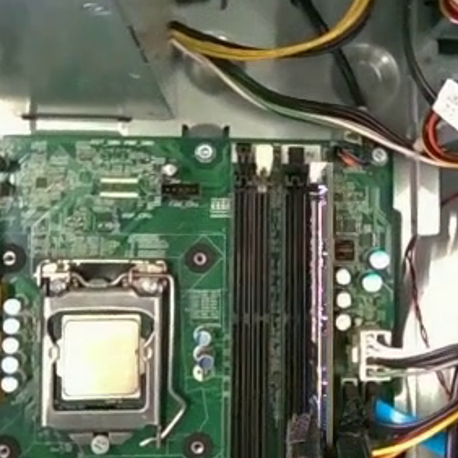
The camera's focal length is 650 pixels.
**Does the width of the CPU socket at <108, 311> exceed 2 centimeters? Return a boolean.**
True

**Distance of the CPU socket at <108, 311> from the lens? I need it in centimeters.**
~25.3 centimeters

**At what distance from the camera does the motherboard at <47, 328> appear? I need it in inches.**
~9.8 inches

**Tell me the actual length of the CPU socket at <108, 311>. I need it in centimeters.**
~6.6 centimeters

